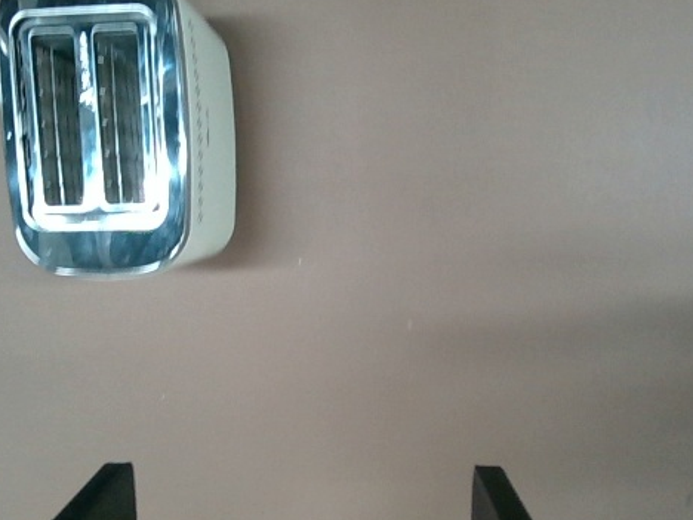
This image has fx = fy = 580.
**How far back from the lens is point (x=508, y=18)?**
60.1 cm.

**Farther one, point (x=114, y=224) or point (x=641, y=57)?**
Point (x=641, y=57).

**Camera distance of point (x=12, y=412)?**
66.9 cm.

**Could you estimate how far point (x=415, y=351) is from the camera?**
63.5 cm.

